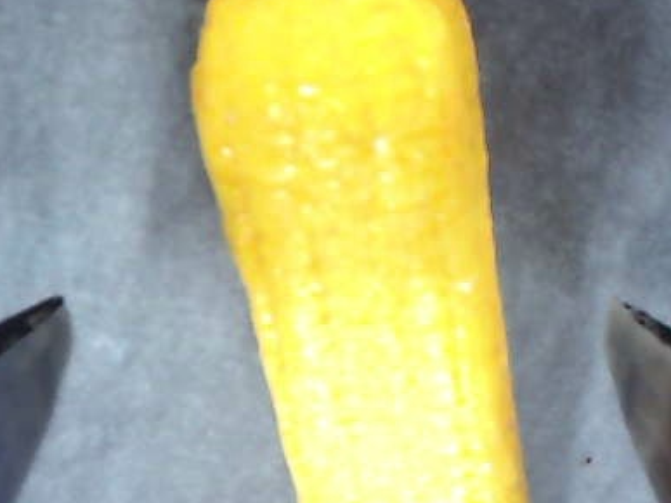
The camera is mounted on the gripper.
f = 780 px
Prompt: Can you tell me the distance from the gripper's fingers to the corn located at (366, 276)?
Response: Close to 2.7 cm.

